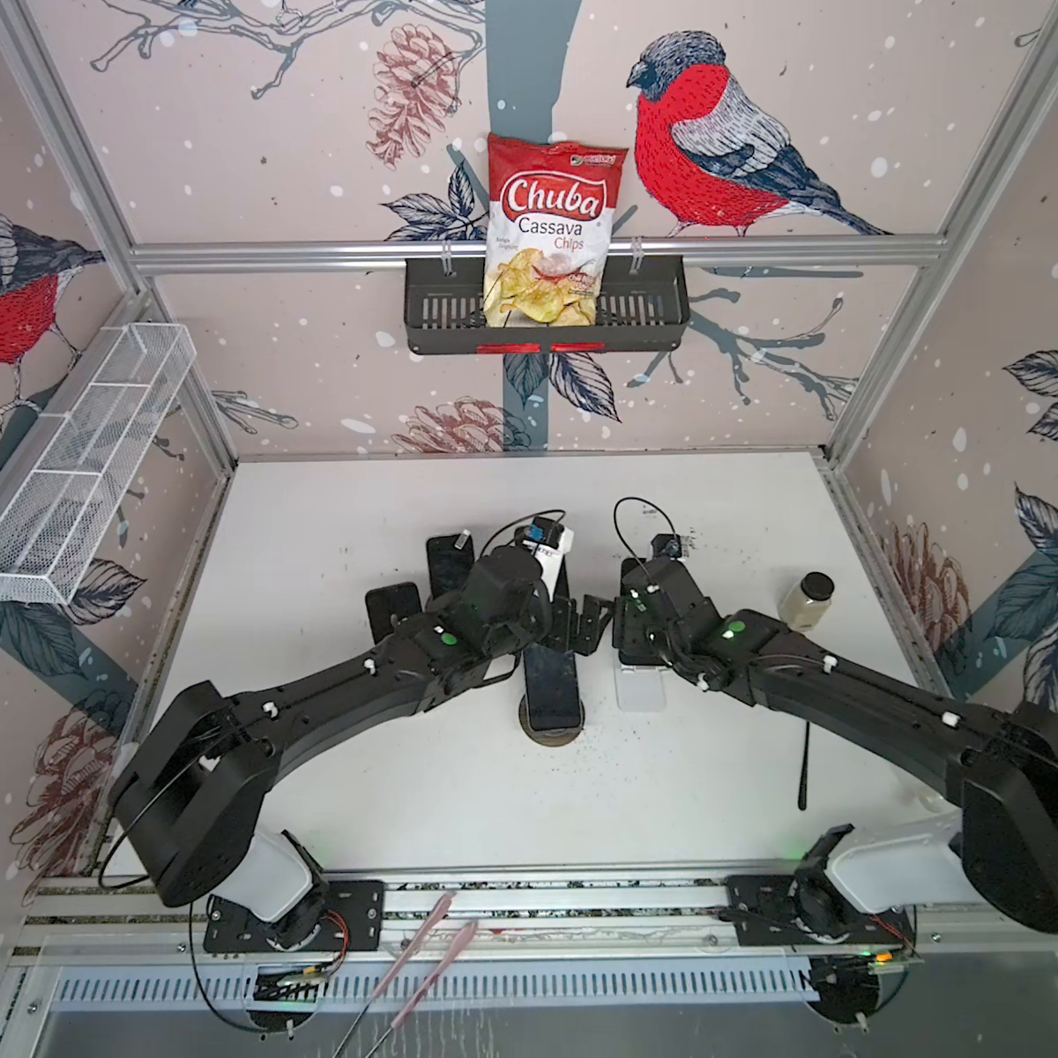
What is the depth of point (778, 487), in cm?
119.5
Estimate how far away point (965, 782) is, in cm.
42.8
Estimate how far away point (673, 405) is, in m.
1.210
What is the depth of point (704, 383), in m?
1.173
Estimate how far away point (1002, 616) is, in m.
0.868
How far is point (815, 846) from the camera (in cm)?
69.1
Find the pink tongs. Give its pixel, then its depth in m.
(434, 920), 0.723 m
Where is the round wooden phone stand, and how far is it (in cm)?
(553, 738), 87.6 cm
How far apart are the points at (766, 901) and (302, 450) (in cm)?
104.4
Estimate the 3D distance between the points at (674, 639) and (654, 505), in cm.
16.6
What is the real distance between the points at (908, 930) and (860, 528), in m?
0.665
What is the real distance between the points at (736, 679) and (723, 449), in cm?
77.3
